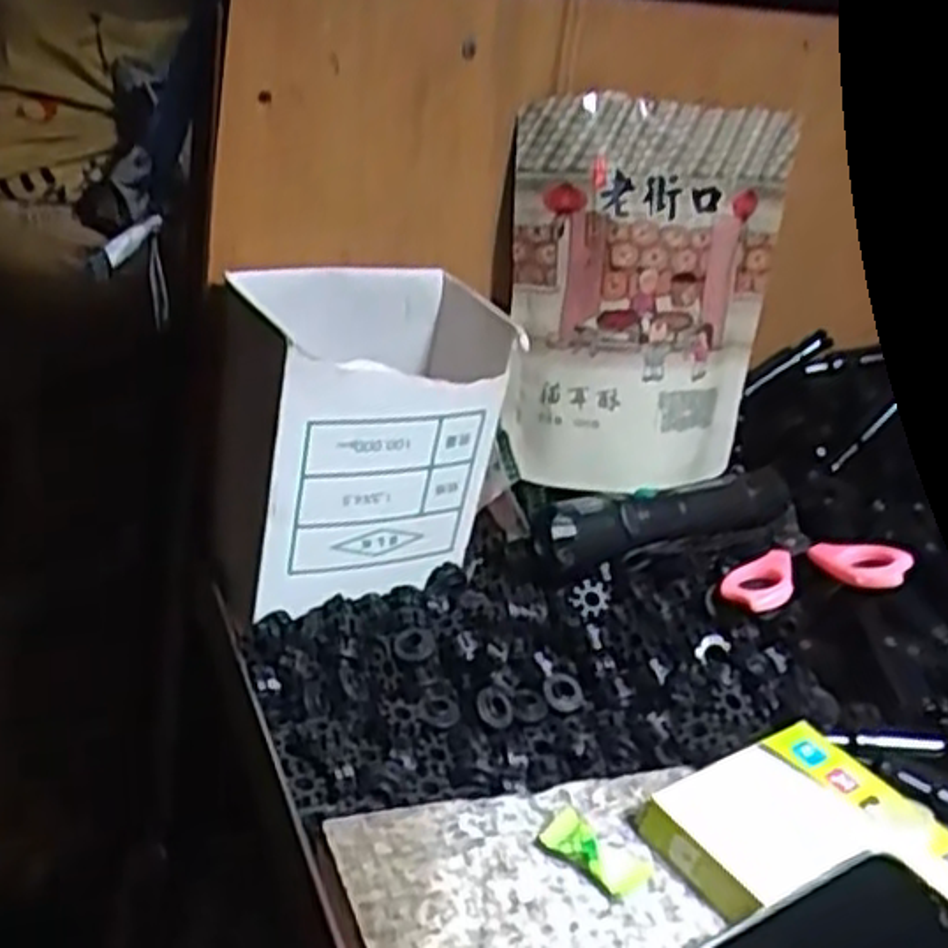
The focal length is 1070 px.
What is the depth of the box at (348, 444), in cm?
52.1
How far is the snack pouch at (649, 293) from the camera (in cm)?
53.5
